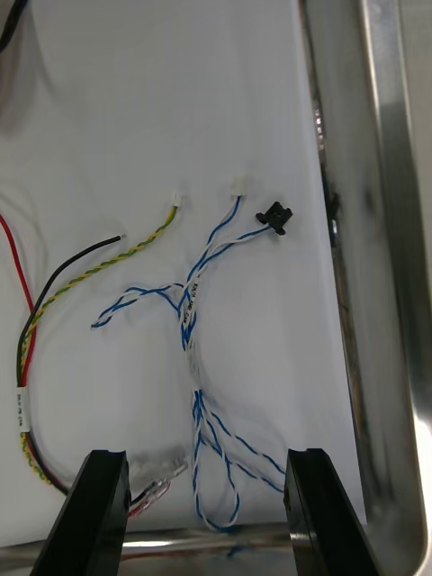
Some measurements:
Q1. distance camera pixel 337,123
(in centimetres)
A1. 13.2 cm.

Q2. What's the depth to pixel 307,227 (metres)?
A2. 0.145 m.

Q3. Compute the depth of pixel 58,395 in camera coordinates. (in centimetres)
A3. 17.0 cm.

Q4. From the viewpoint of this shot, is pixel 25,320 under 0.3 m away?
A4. Yes.

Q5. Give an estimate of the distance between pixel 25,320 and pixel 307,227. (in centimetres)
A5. 13.3 cm.

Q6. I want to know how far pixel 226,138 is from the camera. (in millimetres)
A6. 142 mm.

